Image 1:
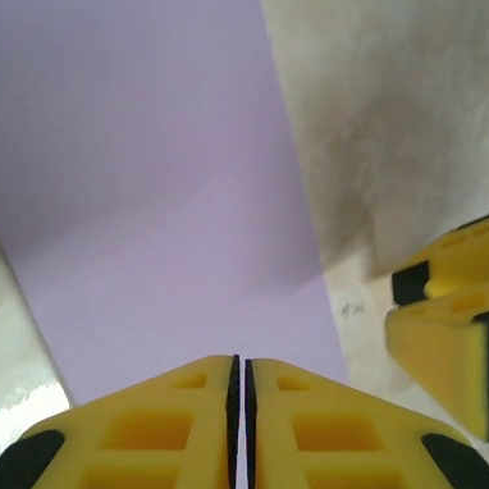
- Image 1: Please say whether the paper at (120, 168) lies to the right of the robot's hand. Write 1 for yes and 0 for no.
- 0
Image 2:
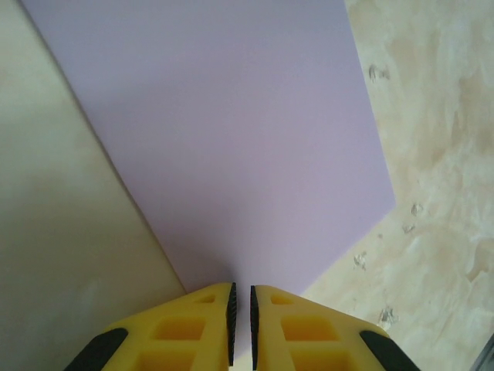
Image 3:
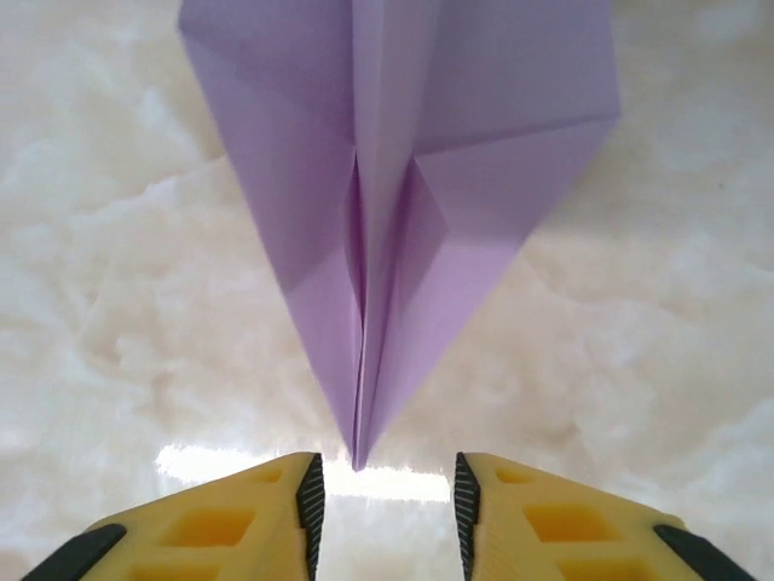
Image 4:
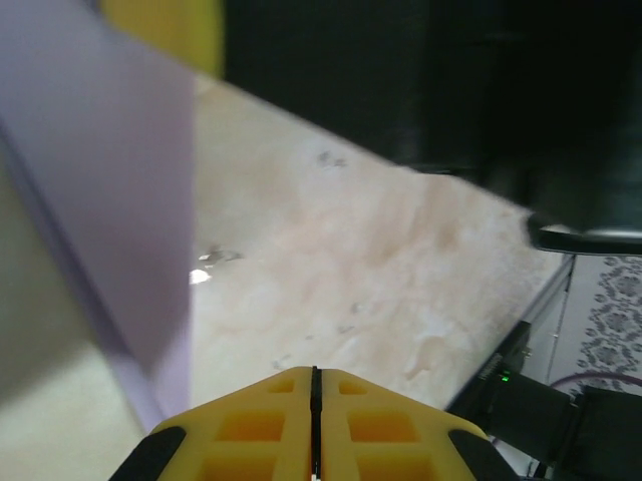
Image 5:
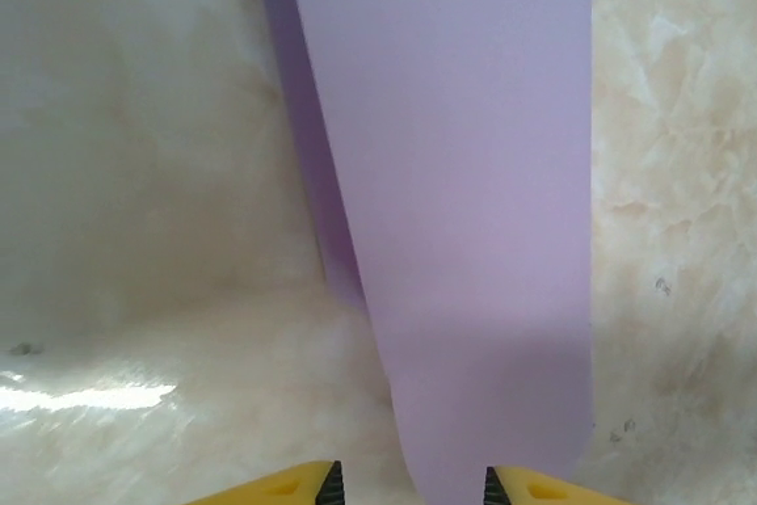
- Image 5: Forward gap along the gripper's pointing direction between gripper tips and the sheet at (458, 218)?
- approx. 8.1 cm
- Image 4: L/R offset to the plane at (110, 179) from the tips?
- 4.8 cm to the left
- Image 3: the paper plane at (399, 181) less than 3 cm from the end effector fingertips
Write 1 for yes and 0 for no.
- 0
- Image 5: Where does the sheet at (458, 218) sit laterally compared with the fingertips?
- 1.3 cm to the right
